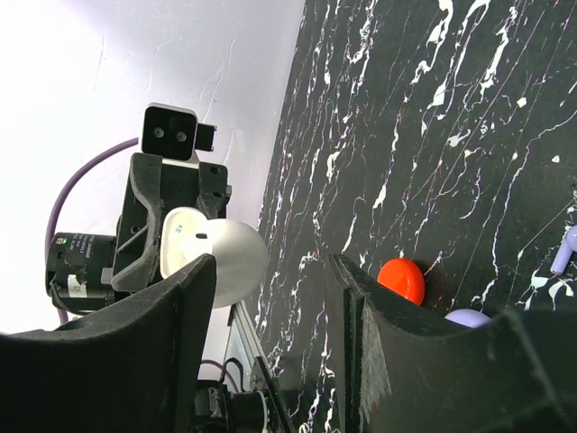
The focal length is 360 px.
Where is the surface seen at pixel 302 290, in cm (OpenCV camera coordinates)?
(1.9, 10.1, 51.3)

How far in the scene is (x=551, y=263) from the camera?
0.206 m

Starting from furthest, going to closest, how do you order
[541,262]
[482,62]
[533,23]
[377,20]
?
[377,20]
[482,62]
[533,23]
[541,262]

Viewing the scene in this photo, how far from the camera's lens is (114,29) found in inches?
23.06

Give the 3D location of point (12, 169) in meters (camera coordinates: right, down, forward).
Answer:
(-0.478, -0.087, 0.605)

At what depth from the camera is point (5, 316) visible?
0.681 m

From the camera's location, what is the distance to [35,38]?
558 millimetres

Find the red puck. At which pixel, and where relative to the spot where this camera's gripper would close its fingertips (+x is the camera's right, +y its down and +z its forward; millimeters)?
(402, 279), offset (102, 32, 144)

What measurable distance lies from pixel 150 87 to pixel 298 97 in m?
0.268

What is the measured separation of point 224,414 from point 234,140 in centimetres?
48.3

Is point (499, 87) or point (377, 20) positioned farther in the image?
point (377, 20)

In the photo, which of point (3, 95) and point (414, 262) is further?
point (3, 95)

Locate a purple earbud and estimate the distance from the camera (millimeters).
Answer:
[563, 251], 195 millimeters

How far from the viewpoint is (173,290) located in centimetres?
9.7

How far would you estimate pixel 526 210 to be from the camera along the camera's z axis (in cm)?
22.3

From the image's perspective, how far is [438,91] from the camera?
306mm

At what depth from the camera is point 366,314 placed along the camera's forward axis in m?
0.083

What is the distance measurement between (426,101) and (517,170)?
11.7 centimetres

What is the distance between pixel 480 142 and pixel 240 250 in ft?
0.675
